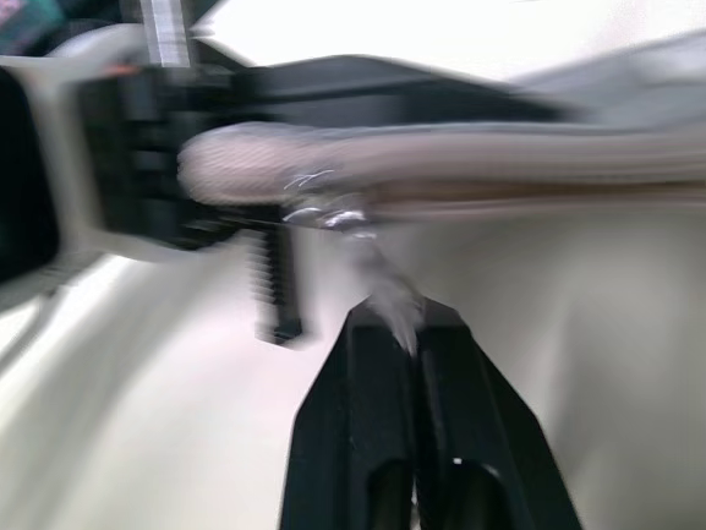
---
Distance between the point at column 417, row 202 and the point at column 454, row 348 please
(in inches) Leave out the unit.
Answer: 0.9
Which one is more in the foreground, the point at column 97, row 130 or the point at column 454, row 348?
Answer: point at column 454, row 348
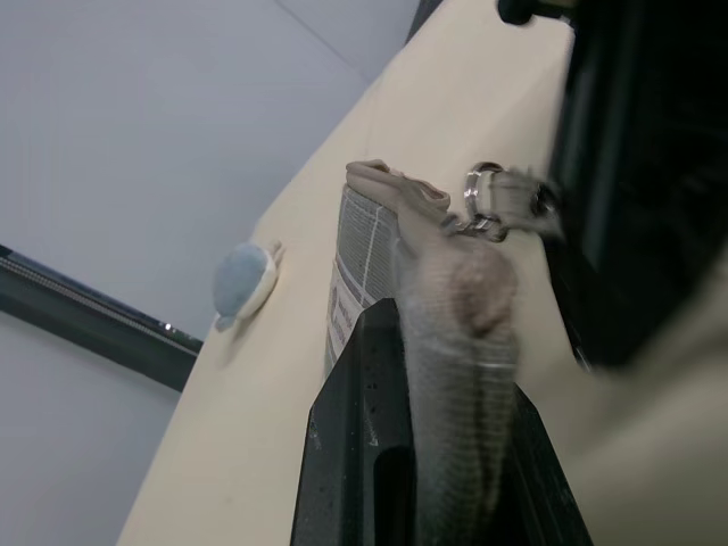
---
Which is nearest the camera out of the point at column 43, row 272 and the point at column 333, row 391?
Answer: point at column 333, row 391
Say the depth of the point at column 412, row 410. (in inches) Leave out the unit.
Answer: 2.4
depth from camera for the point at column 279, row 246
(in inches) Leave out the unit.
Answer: 23.2
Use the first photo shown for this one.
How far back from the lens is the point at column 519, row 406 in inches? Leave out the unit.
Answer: 2.6
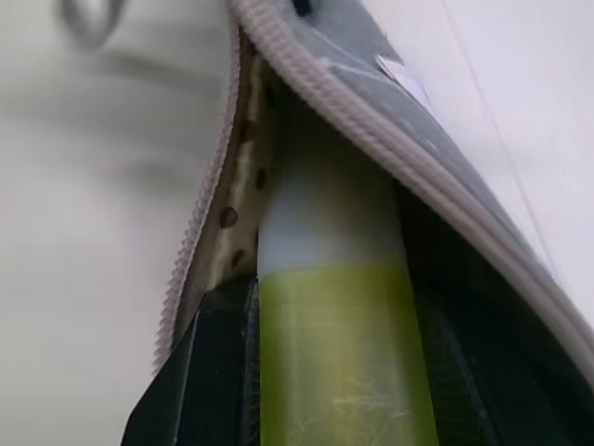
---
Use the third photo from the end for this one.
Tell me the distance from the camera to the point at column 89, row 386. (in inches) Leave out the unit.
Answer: 10.0
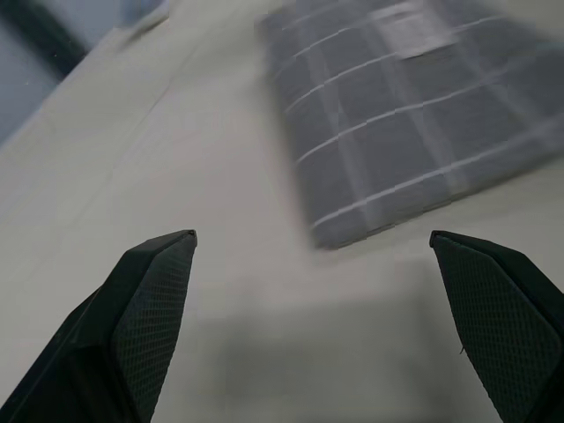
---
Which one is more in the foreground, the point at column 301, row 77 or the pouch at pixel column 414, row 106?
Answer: pouch at pixel column 414, row 106
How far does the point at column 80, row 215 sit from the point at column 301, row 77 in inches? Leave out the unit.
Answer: 8.4
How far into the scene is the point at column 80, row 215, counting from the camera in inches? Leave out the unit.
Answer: 11.4
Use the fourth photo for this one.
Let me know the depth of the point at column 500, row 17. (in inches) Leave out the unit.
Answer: 7.3
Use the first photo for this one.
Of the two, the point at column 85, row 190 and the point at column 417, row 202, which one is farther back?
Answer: point at column 85, row 190
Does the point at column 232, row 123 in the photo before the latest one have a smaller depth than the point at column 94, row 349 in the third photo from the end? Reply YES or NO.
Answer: YES
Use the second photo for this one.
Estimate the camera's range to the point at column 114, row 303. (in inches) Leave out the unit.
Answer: 33.7
